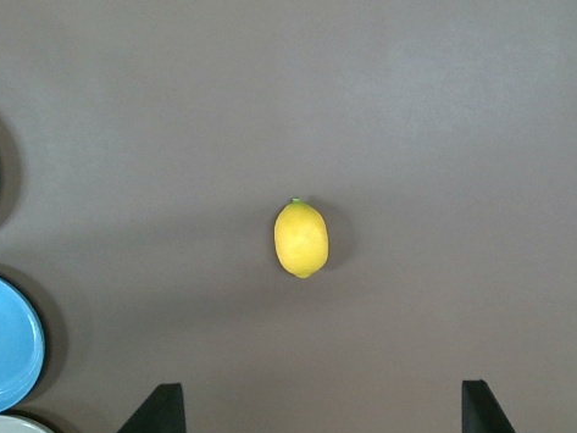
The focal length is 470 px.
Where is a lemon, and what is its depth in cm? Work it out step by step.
Pixel: (299, 227)
Opposite edges: (301, 200), (301, 277)
Apparent size = 277 − 200 = 77 px
True size ≈ 8.9 cm
Depth = focal length × true size ÷ apparent size = 470 × 8.9 ÷ 77 = 54.3 cm
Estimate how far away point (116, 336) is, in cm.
61.4
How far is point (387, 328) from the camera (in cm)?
60.7
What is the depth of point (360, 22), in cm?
54.7
